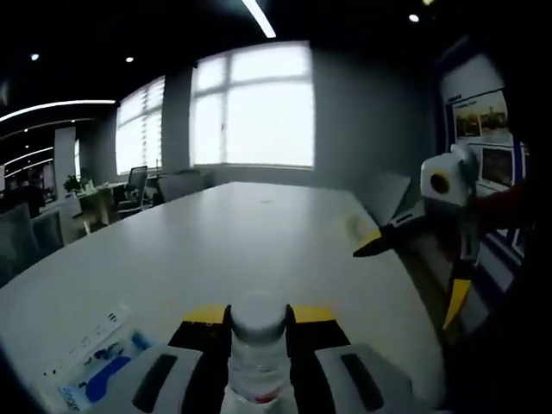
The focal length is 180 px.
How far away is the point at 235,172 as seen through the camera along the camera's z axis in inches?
92.15

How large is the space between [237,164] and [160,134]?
5.508 ft

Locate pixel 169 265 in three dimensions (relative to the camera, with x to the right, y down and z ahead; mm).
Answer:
(-259, 122, 419)

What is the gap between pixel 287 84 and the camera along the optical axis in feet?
5.745

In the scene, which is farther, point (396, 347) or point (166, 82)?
point (166, 82)

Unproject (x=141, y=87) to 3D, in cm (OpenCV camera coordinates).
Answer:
(-272.7, -280.6, 241.6)

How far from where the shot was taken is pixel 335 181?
1.887m

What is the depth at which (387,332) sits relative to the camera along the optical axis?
0.705 feet

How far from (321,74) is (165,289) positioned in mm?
2273

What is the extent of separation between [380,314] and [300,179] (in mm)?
1905

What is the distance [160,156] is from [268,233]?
120.42 inches

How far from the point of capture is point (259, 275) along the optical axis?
39.8cm

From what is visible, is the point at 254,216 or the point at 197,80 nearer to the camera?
the point at 254,216

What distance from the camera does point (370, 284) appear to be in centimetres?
34.3

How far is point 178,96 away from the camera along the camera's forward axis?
2.191m

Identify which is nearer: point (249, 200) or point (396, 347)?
point (396, 347)

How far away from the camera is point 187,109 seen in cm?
222.2
